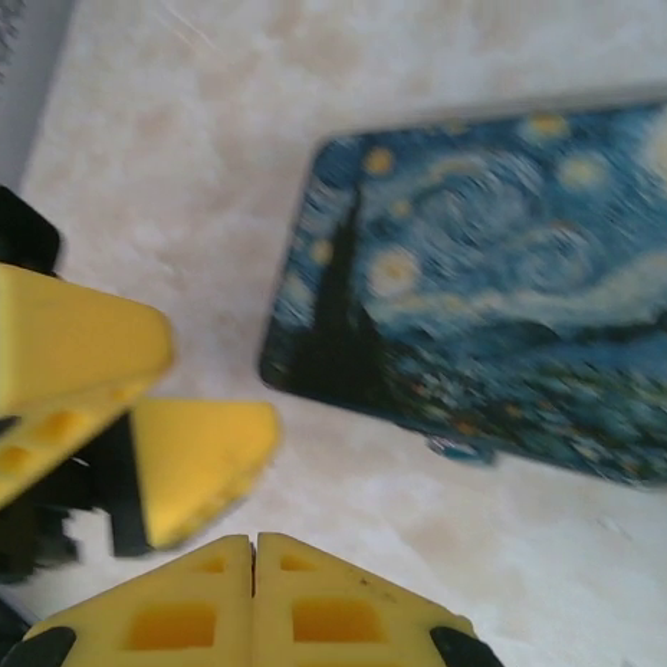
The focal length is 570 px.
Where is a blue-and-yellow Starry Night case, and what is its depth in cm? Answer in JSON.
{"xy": [496, 286], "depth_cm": 21.0}
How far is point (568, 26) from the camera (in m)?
0.29
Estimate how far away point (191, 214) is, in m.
0.45
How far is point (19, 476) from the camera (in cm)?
12.1
